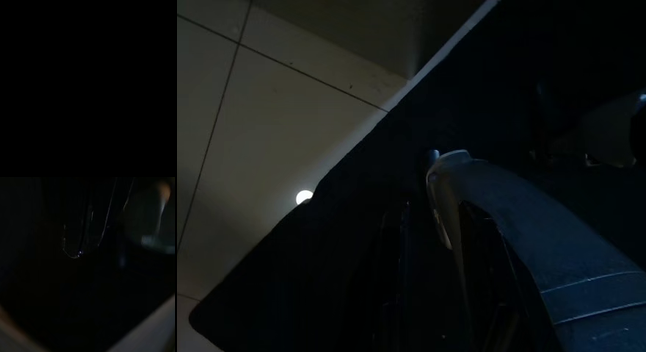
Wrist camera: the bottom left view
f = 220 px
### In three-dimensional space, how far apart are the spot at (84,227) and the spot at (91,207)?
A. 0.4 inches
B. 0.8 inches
A

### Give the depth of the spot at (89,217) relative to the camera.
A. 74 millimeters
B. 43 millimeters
A

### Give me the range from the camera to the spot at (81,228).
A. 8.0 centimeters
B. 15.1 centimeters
A

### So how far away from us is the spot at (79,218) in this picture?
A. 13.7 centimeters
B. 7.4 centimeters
B

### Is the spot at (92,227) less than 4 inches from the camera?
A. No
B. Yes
B

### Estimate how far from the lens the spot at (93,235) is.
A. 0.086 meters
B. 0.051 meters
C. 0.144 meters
A

